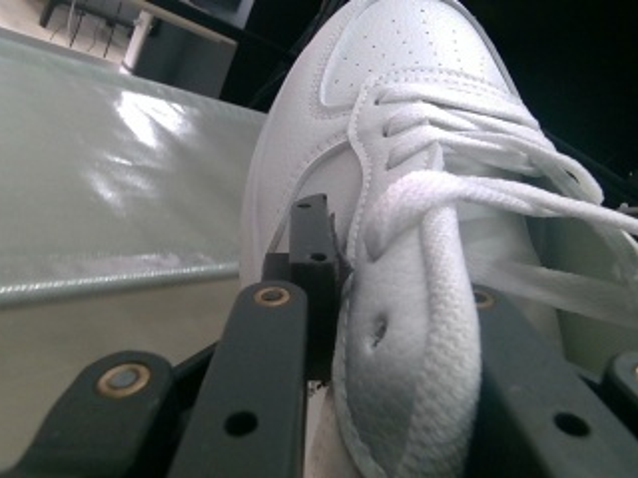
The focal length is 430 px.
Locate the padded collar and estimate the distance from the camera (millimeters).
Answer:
(407,347), 68 millimeters

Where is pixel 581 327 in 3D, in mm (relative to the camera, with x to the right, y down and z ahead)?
(67, 23, 110)

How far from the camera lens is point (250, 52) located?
1.590 m

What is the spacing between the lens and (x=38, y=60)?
1.059 feet

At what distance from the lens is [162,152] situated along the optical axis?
0.325 metres

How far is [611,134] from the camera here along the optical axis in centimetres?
111.7

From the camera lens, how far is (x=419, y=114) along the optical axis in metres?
0.111

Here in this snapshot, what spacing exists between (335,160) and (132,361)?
0.081m

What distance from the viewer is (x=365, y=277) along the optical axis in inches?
3.30

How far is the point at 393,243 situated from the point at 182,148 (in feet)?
0.992

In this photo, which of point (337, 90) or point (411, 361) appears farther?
point (337, 90)

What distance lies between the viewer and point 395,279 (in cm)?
7.8

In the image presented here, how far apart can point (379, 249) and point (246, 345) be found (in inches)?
1.30

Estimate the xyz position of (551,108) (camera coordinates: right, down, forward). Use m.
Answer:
(0.630, -0.354, 1.163)

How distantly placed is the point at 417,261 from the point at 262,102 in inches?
65.72

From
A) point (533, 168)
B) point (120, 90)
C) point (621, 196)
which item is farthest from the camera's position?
point (621, 196)

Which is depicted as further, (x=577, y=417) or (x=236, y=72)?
(x=236, y=72)

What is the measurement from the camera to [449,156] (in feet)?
0.348
